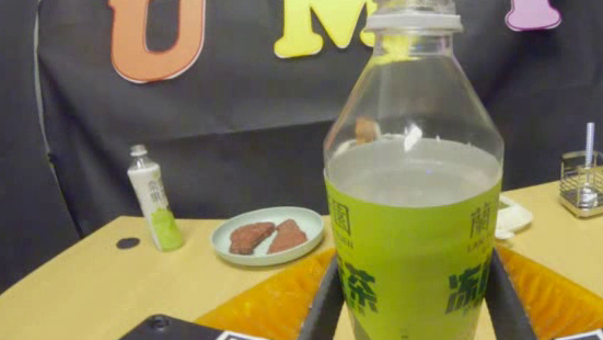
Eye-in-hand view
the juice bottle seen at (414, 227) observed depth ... 9.5 cm.
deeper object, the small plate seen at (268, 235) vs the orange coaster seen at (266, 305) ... The small plate.
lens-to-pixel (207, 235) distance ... 66.6 cm.
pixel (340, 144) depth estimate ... 10.9 cm.
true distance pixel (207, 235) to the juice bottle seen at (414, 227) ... 62.6 cm.
